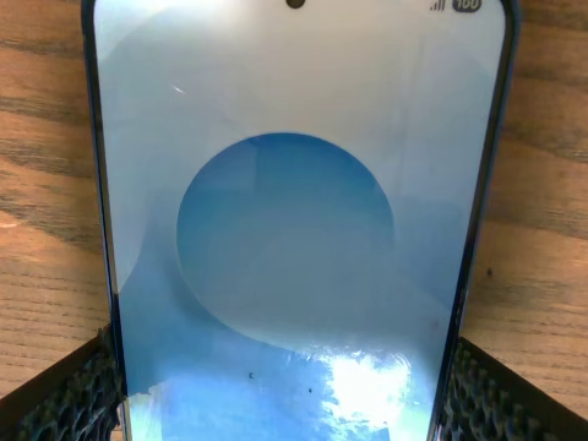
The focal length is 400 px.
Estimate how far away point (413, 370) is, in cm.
8.6
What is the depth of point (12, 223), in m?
0.090
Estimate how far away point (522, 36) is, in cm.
7.5
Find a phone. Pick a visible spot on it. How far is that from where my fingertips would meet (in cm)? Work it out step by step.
Where the fingertips would meet: at (278, 361), depth ≈ 9.5 cm
Phone: at (297, 115), depth ≈ 7.1 cm
Ahead = object depth − fingertip depth = 7.1 − 9.5 = -2.4 cm
Right of the fingertips ≈ 0.4 cm
Down from the fingertips ≈ -5.2 cm
Distance = √(ahead² + right² + down²) = √((-2.4)² + 0.4² + (-5.2)²) = 5.7 cm
